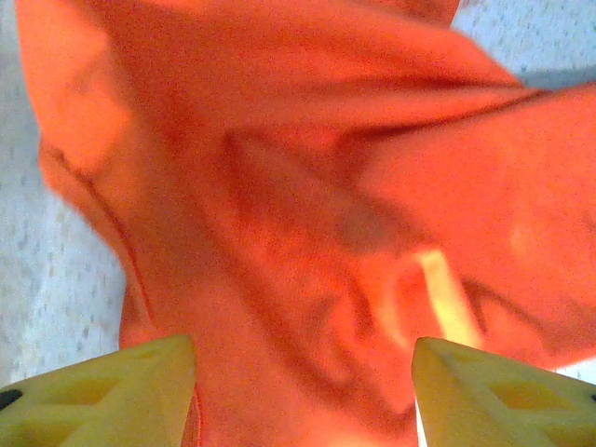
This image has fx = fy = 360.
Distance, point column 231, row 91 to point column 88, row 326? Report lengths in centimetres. About 13.2 centimetres.
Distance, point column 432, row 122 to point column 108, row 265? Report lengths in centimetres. About 18.6 centimetres.
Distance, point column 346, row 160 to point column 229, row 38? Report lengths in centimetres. About 8.3 centimetres.
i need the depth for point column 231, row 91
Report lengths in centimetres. About 17.8 centimetres.
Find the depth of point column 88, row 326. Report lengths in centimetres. About 17.0 centimetres.
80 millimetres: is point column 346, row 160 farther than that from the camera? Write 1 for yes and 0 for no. 1
